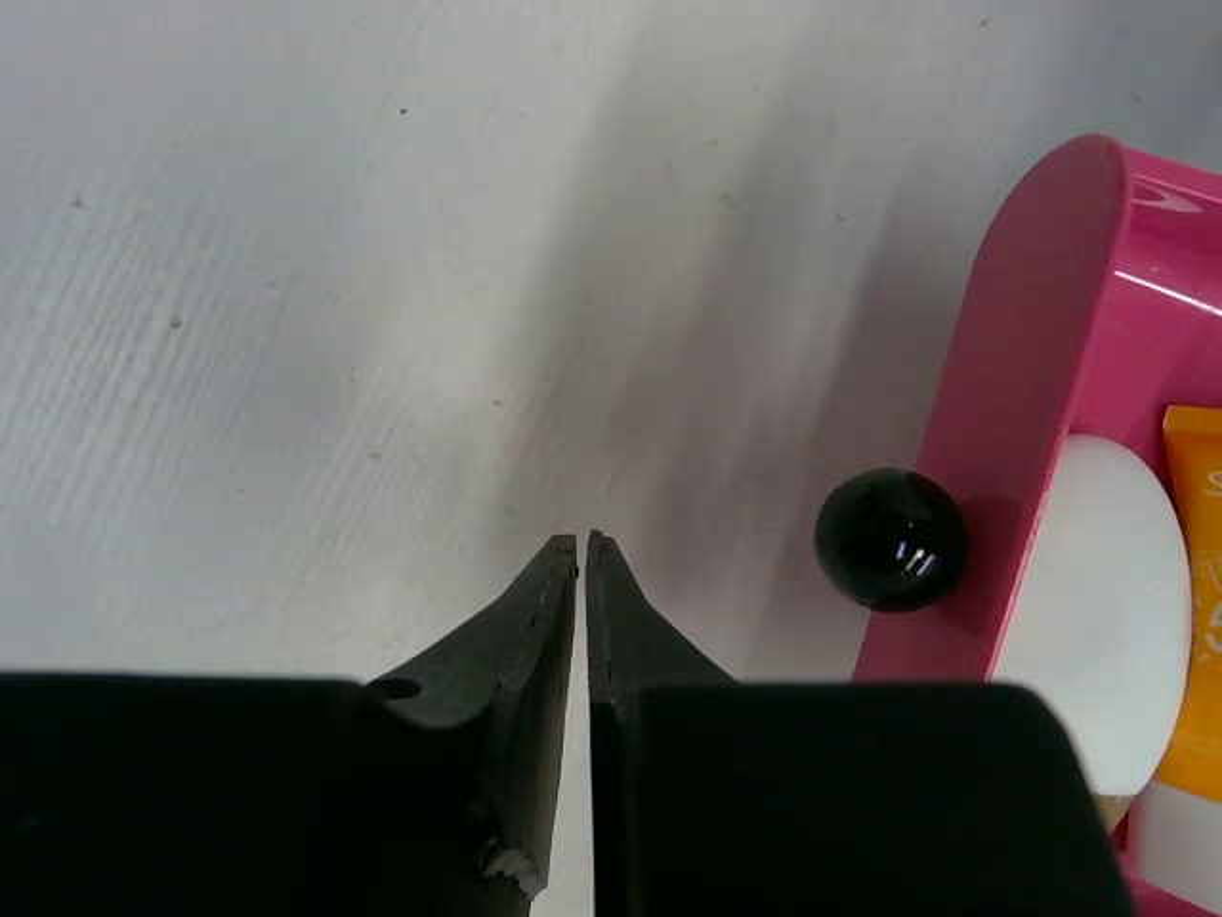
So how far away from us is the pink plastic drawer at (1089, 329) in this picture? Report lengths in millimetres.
Maybe 134mm.
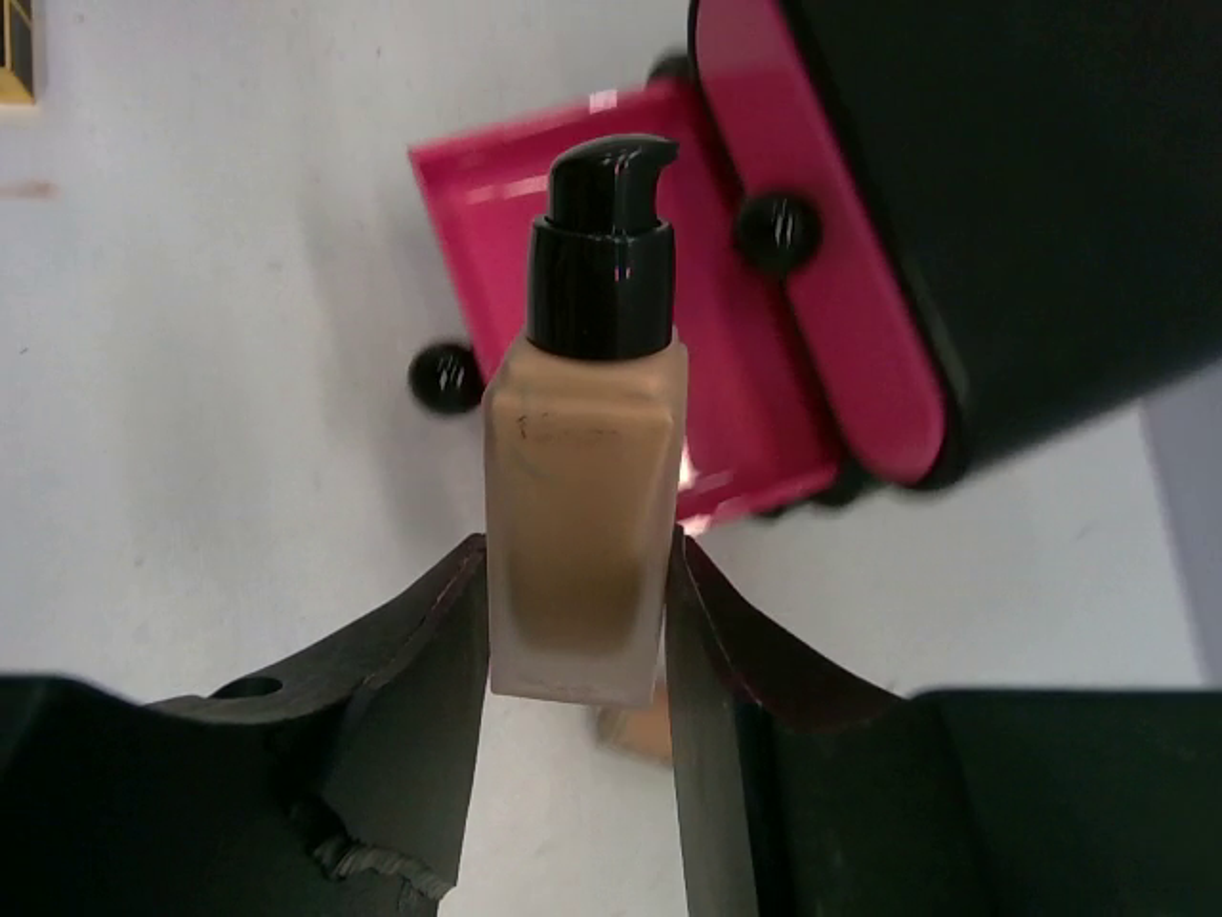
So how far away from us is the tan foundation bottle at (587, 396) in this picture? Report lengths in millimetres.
Maybe 115mm.
